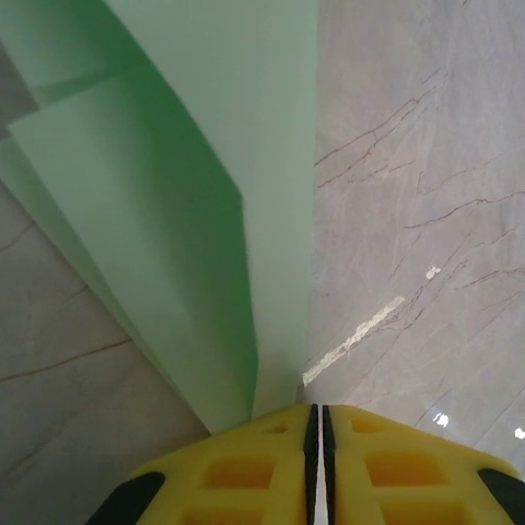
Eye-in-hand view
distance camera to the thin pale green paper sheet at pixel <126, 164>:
5.7 centimetres
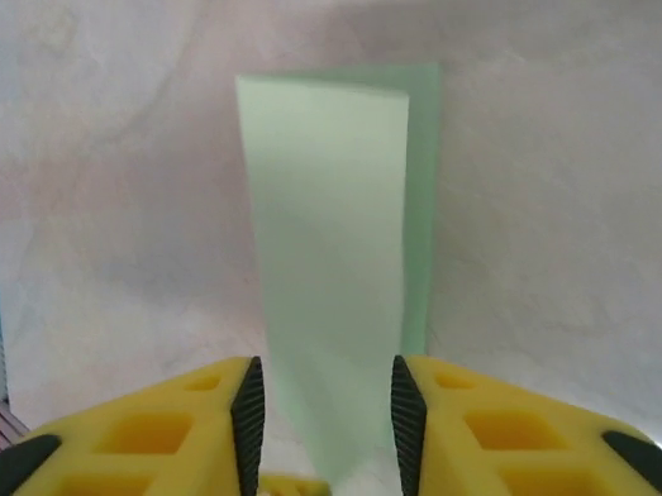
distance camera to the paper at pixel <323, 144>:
25.7 centimetres
